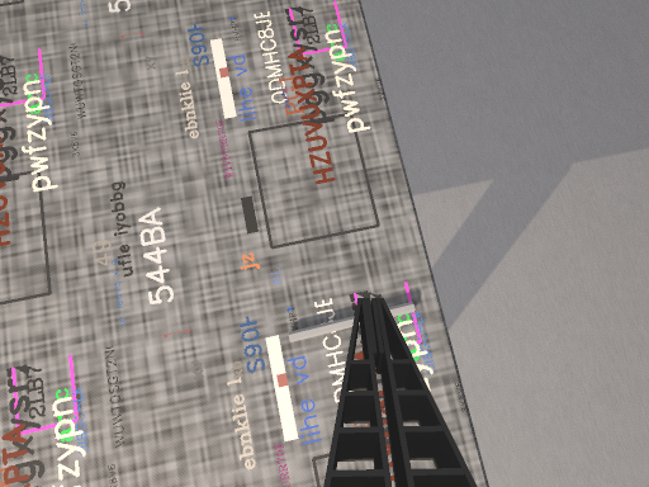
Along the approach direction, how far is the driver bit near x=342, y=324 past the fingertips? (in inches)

0.8 in

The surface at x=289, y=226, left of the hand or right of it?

Left

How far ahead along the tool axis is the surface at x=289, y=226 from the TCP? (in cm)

6.0 cm

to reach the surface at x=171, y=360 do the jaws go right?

No

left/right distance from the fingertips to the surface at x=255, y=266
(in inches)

Left 2.0 in

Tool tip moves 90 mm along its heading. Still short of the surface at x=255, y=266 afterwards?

No

